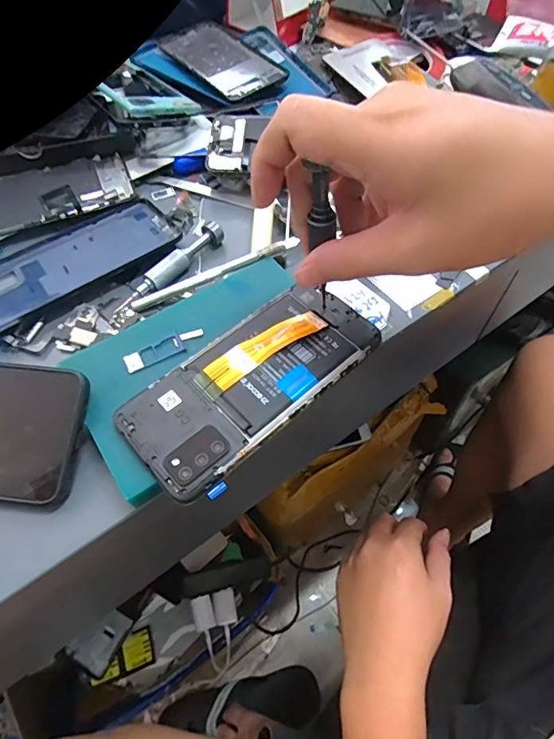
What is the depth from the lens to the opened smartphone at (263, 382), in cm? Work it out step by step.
Edge pixels: (147, 467), (351, 308)
Physical span across the line of sight ≈ 15.5 cm
Apparent span = √((351 - 147)² + (467 - 308)²) = 259 px
Focal length ≈ 450 px
Distance = focal length · physical span / apparent span = 450 · 15.5 / 259 = 26.9 cm
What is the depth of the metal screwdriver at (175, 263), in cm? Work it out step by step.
Edge pixels: (113, 317), (221, 227)
Physical span across the line of sight ≈ 10.5 cm
Apparent span = √((221 - 113)² + (317 - 227)²) = 141 px
Distance = focal length · physical span / apparent span = 450 · 10.5 / 141 = 33.5 cm
